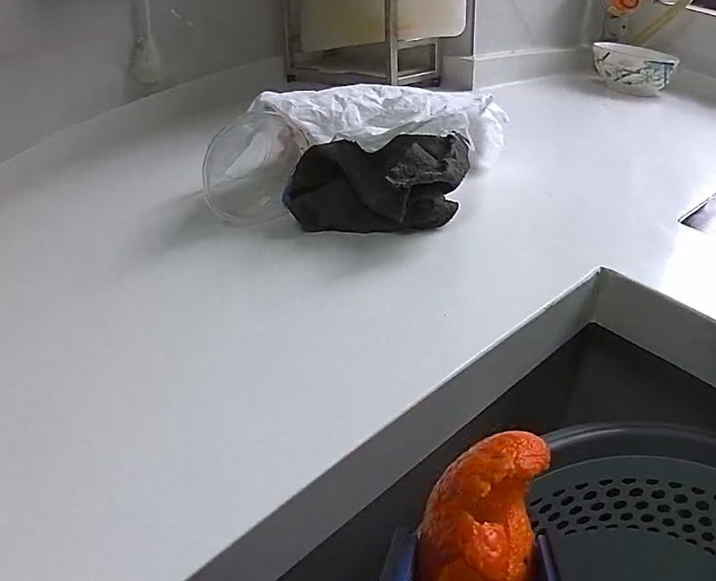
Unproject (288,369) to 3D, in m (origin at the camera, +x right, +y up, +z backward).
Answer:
(-0.029, -0.032, -0.223)

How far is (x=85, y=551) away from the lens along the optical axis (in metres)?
0.158

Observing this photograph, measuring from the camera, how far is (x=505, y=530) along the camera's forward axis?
0.326 ft

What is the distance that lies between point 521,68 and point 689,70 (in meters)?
0.270

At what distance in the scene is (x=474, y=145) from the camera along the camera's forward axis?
1.209ft

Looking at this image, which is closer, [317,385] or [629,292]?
[317,385]

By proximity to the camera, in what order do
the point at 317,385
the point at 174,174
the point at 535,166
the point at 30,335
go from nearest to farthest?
the point at 317,385
the point at 30,335
the point at 535,166
the point at 174,174

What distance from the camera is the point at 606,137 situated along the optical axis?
0.458 m

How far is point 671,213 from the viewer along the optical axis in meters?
0.321

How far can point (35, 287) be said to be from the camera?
0.327 metres

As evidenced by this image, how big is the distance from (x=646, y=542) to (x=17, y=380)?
1.268ft

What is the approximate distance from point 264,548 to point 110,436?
84 mm

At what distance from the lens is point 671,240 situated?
291 millimetres

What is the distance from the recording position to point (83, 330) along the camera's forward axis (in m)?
0.271

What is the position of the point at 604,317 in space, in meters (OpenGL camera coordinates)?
(0.134, -0.012, -0.279)

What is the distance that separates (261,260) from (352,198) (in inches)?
2.40

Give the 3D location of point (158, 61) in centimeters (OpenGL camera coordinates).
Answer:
(-25.8, 29.3, -61.4)

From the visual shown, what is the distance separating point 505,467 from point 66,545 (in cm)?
15.8

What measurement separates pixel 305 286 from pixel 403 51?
0.442 m

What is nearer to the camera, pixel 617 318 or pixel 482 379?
pixel 482 379

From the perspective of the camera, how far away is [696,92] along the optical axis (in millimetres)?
656

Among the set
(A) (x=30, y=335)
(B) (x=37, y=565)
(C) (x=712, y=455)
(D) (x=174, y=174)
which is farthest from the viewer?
(D) (x=174, y=174)
